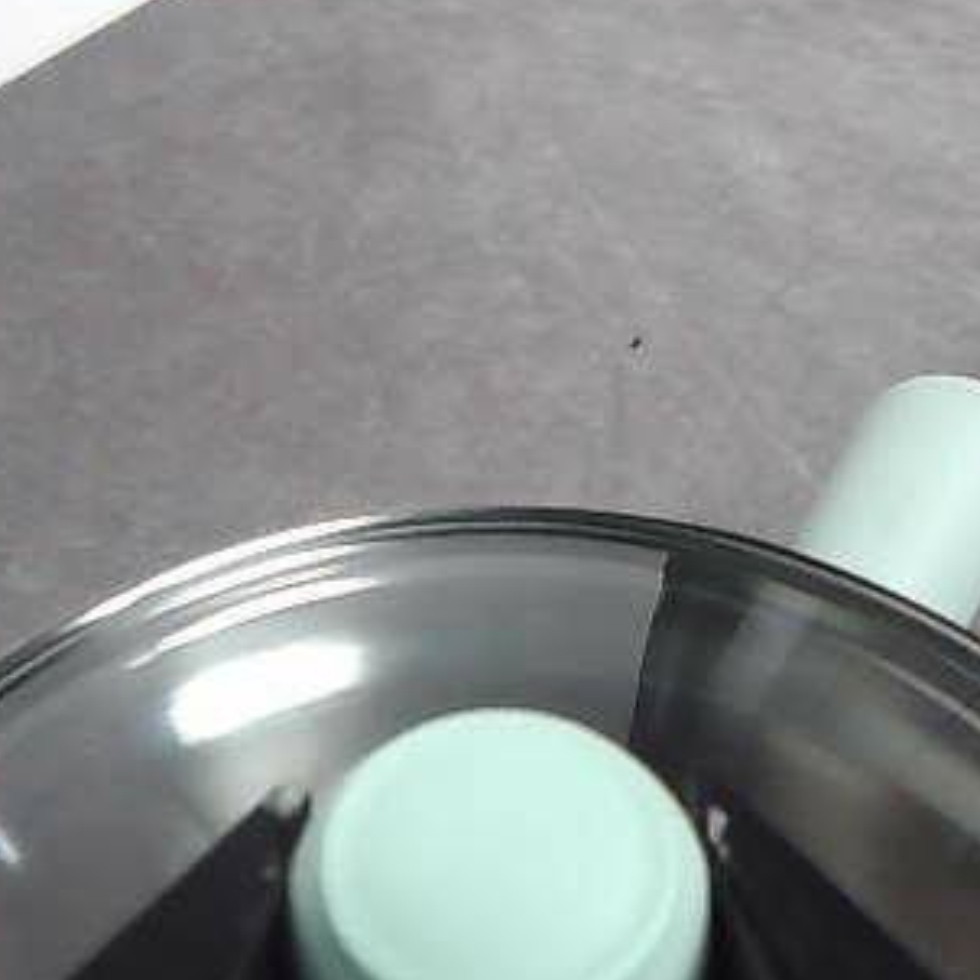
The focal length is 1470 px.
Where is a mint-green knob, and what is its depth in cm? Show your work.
Position in the image: (498, 881)
Edge pixels: (293, 921), (705, 921)
Apparent size = 705 − 293 = 412 px
Actual size ≈ 2.9 cm
Distance from the camera = focal length × actual size / apparent size = 1470 × 2.9 / 412 = 10.3 cm
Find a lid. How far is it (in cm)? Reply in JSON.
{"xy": [952, 796], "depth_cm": 16.4}
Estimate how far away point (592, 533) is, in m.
0.189
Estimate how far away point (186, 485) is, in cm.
40.5
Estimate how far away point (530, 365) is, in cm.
44.4
